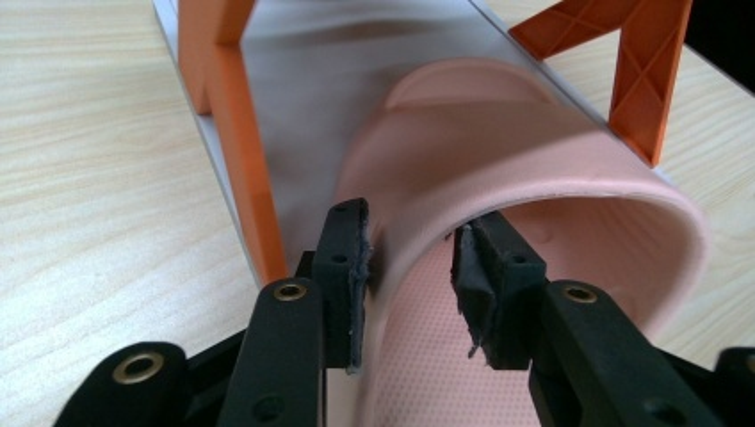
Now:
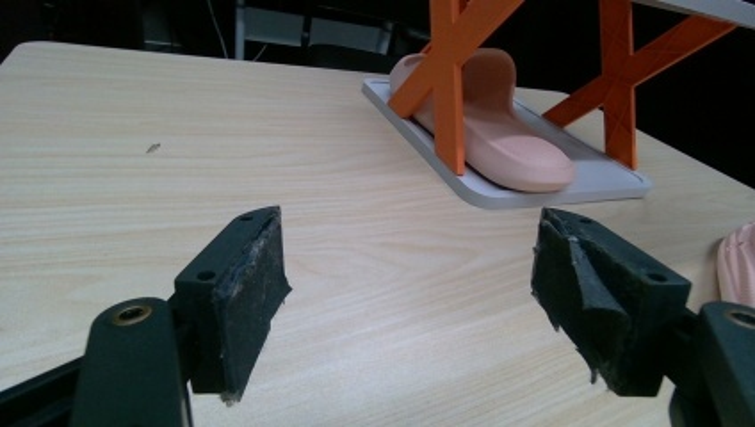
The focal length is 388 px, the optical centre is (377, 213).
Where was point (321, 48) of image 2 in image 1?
out of view
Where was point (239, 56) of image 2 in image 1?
out of view
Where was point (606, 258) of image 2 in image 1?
on the gripper
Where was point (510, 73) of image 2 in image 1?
out of view
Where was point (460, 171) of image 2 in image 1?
hidden
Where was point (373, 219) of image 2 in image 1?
out of view
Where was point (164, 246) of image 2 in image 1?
out of view
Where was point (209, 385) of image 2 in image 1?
on the gripper
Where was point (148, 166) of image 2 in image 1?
out of view
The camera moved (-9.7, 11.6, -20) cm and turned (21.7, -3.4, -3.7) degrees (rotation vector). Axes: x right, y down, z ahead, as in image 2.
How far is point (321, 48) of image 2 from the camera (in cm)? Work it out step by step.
Same point in image 1: out of view, so can't triangulate
Depth by eye ~ 133.9 cm
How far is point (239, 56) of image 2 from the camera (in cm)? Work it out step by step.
Same point in image 1: out of view, so can't triangulate
Depth by eye ~ 188.8 cm
